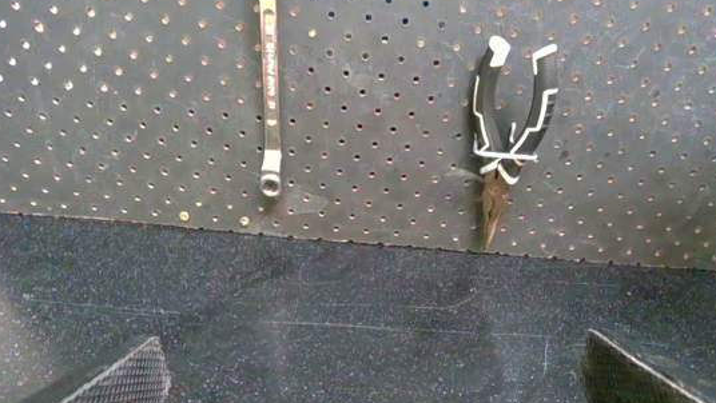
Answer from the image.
### If I drew a straight line from the wrench @ (266, 79) to point (106, 316), how long would it be?
19.6 cm

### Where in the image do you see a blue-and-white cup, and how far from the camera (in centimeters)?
This photo doesn't show any blue-and-white cup.

### What's the depth to point (414, 130)?
33.5 cm

### What's the z-distance of point (265, 258) from the camera?
35.2 cm

